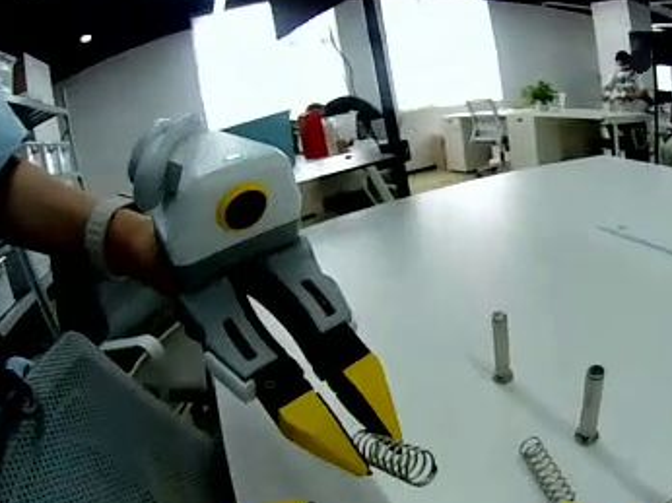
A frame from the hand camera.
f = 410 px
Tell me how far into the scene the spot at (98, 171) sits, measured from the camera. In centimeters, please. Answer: The camera is 408.4 centimeters from the spot at (98, 171).
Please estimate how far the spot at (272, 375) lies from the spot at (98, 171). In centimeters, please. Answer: Just about 484.9 centimeters.
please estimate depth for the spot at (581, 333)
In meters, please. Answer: Roughly 0.321 meters.
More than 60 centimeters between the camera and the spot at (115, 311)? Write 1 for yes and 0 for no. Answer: 1
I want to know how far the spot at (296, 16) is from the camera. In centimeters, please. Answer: I'd say 115.6 centimeters.
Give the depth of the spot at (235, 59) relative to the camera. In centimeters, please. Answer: I'd say 415.0 centimeters.
